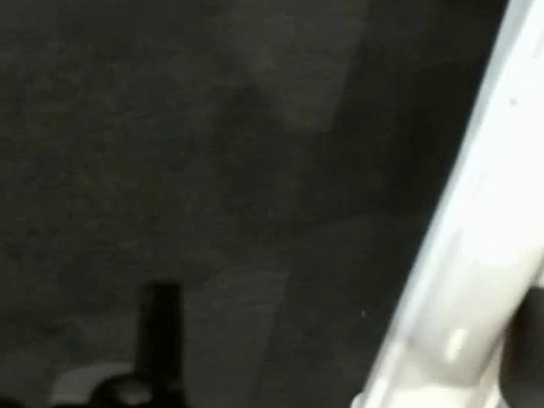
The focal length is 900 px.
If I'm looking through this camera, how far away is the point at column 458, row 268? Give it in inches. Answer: 6.2
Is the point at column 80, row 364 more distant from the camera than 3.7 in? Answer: yes
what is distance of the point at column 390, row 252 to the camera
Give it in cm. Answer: 21.6
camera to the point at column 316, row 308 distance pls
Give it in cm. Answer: 22.4
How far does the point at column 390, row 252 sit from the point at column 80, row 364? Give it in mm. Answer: 82
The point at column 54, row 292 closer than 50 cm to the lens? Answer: yes
